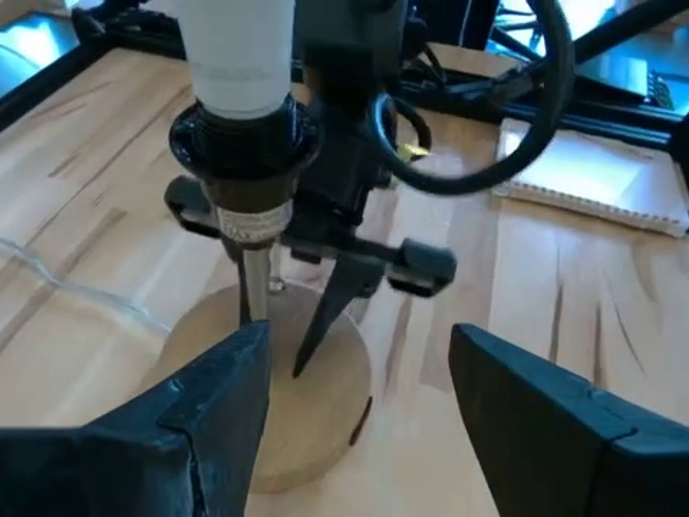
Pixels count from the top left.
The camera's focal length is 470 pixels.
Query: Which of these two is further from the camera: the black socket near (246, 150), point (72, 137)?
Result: Point (72, 137).
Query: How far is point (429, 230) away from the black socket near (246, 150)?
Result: About 11.2 inches.
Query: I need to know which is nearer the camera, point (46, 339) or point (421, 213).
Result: Point (46, 339).
